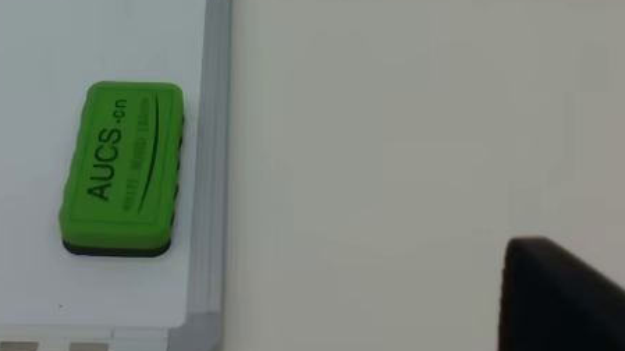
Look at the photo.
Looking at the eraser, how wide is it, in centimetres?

5.8 centimeters

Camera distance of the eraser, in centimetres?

44.8 centimeters

